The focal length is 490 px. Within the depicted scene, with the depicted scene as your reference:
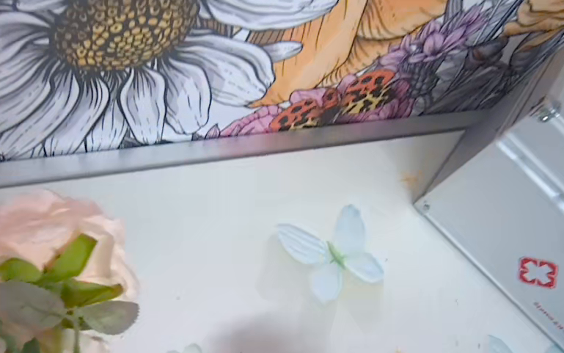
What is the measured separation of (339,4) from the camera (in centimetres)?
43.8

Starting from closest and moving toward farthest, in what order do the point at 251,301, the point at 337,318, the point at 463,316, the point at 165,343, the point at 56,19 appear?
the point at 56,19 → the point at 165,343 → the point at 251,301 → the point at 337,318 → the point at 463,316

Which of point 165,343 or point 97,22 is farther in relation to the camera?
point 165,343

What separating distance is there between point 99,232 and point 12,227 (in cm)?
4.1

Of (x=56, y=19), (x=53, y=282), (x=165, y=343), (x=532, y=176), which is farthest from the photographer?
(x=532, y=176)

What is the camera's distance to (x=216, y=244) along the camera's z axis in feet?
1.458

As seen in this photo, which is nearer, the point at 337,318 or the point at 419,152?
the point at 337,318

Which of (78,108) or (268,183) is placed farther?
(268,183)

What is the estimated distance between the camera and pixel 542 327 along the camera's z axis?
0.556 metres

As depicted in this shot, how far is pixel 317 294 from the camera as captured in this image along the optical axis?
46.2 centimetres

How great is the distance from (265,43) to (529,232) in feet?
1.015

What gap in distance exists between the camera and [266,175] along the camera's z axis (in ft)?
1.675

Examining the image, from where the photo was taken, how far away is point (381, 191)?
0.567 metres

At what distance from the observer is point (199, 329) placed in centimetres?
39.4

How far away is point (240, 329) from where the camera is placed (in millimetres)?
410

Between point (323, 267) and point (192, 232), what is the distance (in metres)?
0.132

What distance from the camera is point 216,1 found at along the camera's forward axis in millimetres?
378

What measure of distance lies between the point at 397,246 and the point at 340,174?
9.3 centimetres

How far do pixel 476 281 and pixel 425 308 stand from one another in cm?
8.3

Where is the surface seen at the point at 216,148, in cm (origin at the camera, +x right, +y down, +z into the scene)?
(-7.0, -2.4, 51.7)

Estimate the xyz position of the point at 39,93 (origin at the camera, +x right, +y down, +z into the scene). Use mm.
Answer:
(-187, -58, 372)

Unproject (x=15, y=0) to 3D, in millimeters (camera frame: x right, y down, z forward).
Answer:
(-164, -99, 305)

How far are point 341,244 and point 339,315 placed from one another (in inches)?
2.89
